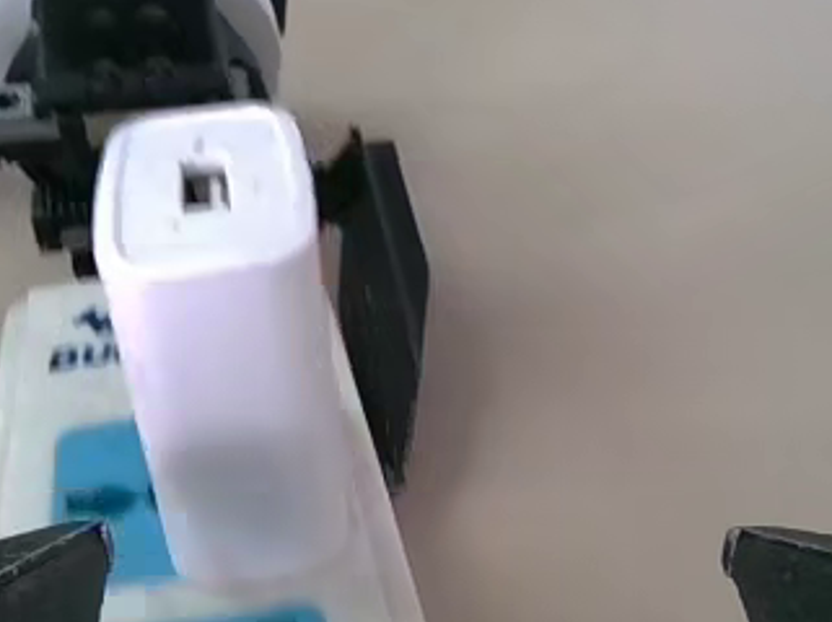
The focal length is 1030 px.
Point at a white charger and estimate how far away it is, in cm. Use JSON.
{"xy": [206, 206], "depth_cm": 12.3}
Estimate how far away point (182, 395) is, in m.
0.121
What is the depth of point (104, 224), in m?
0.120
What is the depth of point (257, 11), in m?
0.217
